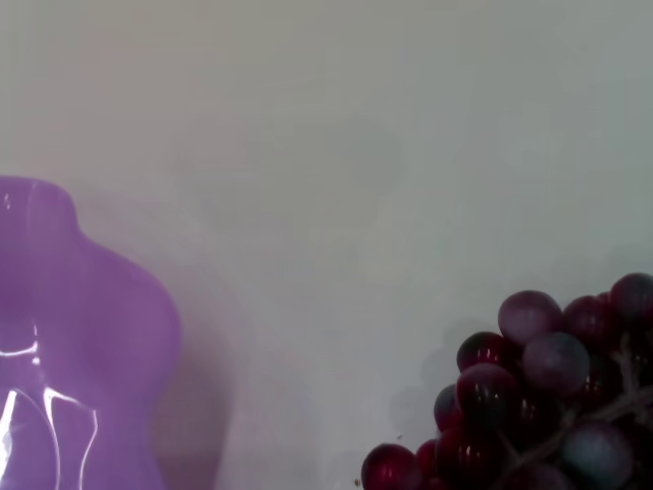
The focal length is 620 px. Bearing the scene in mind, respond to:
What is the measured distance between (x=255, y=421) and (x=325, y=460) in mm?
30

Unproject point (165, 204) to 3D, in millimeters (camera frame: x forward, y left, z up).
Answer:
(286, 77, 19)

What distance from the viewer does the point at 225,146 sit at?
299mm

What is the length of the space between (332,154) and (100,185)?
11.2 centimetres

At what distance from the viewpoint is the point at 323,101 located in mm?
306

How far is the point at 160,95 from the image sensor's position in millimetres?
324

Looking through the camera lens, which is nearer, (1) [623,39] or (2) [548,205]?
(2) [548,205]

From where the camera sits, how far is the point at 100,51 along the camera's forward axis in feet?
1.141

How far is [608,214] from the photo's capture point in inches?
9.96

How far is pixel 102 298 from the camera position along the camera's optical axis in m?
0.224

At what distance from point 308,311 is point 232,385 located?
4.1cm

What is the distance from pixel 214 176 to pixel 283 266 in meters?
0.062

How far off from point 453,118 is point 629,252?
0.319ft

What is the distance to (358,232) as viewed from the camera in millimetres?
265

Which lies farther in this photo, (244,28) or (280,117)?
(244,28)

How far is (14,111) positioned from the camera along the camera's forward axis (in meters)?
0.332

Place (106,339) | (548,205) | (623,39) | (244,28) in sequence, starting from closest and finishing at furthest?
(106,339)
(548,205)
(623,39)
(244,28)

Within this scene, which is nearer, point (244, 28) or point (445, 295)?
point (445, 295)

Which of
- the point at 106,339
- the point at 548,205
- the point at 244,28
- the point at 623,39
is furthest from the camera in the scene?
the point at 244,28

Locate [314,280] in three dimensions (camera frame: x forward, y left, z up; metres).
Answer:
(0.255, 0.008, -0.014)

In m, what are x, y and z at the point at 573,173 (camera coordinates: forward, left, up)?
(0.265, -0.103, 0.031)

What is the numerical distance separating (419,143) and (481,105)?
35mm

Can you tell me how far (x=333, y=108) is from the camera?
30.3 cm
